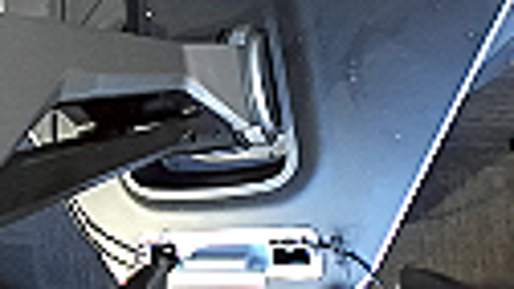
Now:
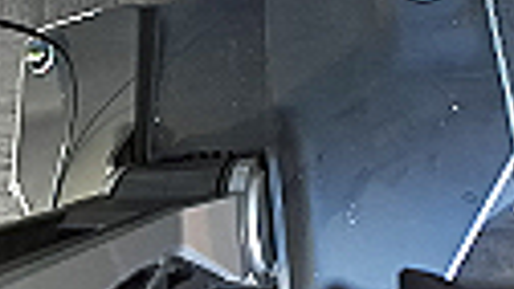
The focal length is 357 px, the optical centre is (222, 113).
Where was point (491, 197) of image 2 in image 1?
[491, 33]
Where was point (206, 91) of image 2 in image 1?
out of view
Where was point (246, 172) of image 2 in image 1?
[246, 30]
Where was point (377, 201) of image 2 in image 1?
[378, 54]
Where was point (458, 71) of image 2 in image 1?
out of view
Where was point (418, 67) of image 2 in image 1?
out of view
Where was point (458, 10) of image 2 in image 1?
out of view
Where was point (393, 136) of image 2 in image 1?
out of view
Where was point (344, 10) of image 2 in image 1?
out of view
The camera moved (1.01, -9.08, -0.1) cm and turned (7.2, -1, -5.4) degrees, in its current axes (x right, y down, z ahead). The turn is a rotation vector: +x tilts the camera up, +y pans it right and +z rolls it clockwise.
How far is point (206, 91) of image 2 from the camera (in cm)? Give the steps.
Match in image 1: out of view, so can't triangulate
Estimated depth ≈ 49.3 cm
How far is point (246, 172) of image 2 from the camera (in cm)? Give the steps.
Match in image 1: (246, 30)
Lens distortion: small
With the camera's turn undone = (246, 30) rotated by (-7.2, 1, 5.4) degrees = (257, 79)
Disparity in y = 79 - 172 = -93 px
Pixels from centre = 79 - 113 = -34 px
Depth = (focal length * move down - pixels from centre * move ahead) / disparity = (357 * (-9.08) - (-34) * (-0.1)) / (-93) = (-3241.56 - 3.4) / (-93) = -3244.96 / (-93) = 34.9 cm
